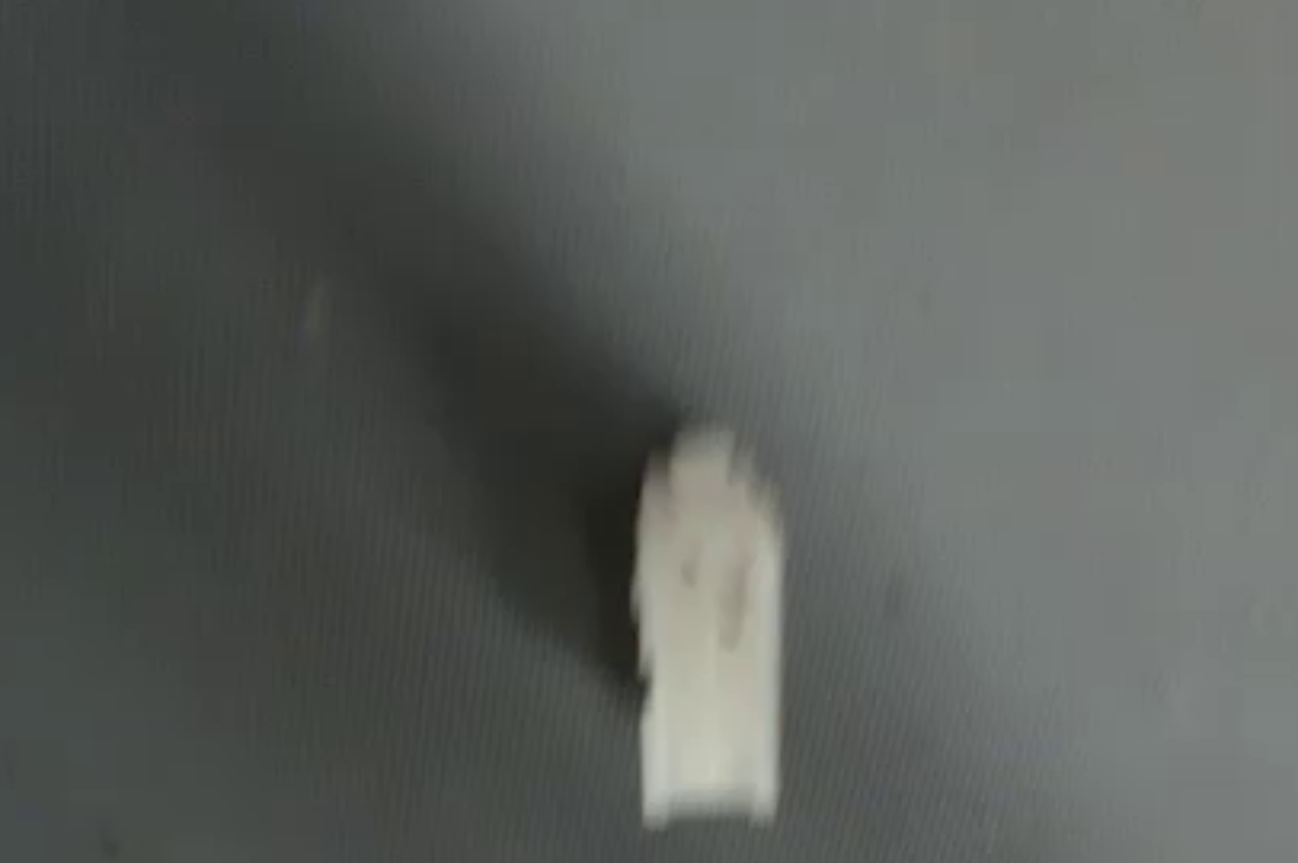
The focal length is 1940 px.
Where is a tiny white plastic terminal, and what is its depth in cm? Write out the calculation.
Pixel: (708, 628)
Endpoints: (637, 626), (781, 626)
Apparent size = 781 - 637 = 144 px
Physical size ~ 1.3 cm
Distance from the camera = focal length * physical size / apparent size = 1940 * 1.3 / 144 = 17.5 cm
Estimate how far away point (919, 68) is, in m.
0.171
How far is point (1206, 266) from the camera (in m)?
0.180
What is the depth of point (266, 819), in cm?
19.7
